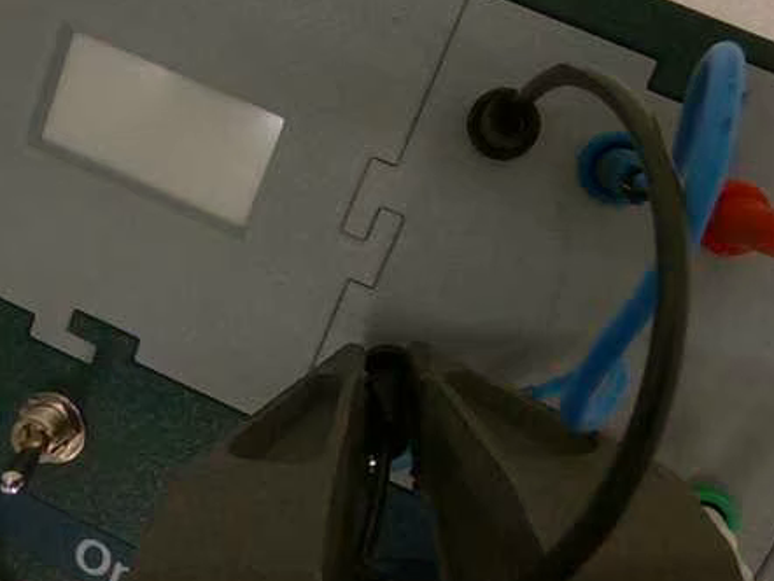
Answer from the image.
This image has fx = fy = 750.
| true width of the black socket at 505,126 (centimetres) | 1.4 |
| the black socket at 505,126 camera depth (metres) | 0.141 |
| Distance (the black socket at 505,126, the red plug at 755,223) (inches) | 1.8 |
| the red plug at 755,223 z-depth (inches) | 5.0 |
